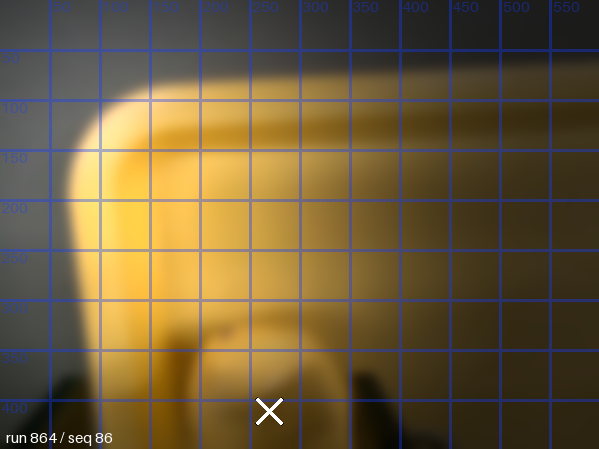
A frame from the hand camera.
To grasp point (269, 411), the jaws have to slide right.
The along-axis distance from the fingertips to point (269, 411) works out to 1.5 cm.
